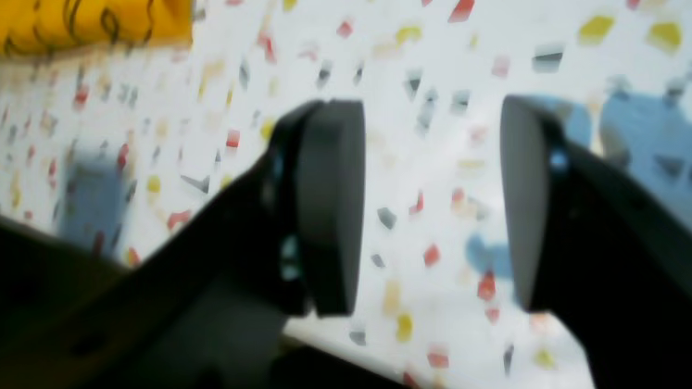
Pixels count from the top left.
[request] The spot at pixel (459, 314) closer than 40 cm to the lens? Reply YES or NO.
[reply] YES.
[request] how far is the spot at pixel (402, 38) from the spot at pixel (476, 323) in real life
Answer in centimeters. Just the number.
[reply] 13
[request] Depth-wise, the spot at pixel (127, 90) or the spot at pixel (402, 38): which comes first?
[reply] spot at pixel (402, 38)
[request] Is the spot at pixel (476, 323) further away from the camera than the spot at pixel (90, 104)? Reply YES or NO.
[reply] NO.
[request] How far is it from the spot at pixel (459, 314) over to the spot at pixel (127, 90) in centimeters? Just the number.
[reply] 25
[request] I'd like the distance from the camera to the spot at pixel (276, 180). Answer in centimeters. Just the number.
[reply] 9
